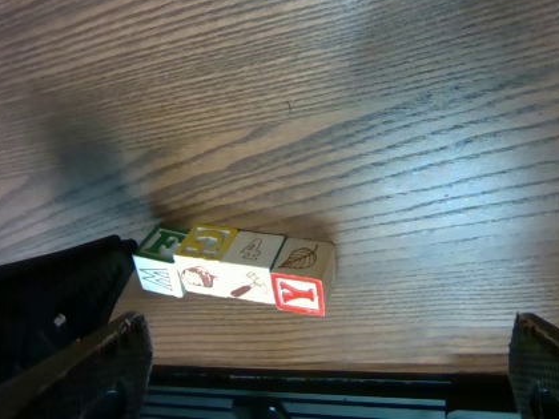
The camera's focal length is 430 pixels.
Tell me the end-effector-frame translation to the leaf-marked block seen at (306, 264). 1.2 cm to the left, 7.3 cm down, 12.9 cm forward
